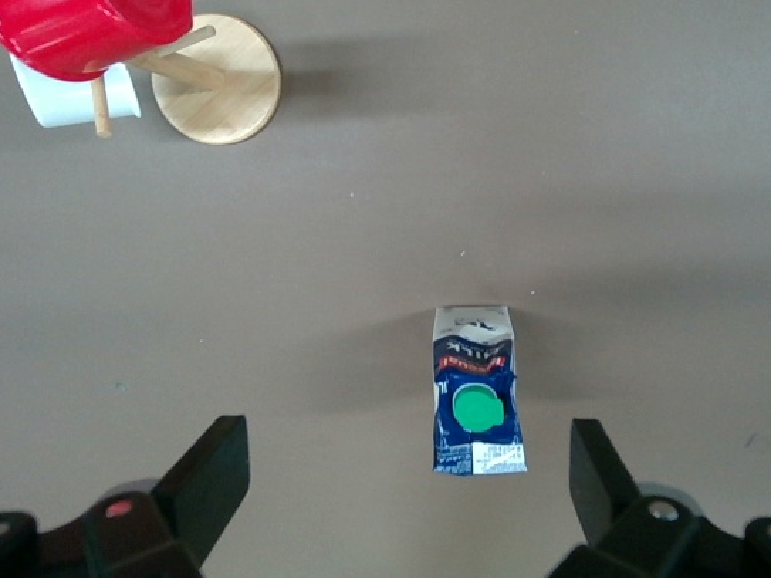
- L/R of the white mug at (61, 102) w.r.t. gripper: left
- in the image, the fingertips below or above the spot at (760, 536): above
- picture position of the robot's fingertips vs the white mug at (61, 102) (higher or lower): lower
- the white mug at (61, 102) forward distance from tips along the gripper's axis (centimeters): 23
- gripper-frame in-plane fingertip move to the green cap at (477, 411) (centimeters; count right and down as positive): (3, 8)
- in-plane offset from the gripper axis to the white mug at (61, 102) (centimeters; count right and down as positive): (-26, -14)
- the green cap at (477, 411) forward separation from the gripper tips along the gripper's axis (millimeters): 218
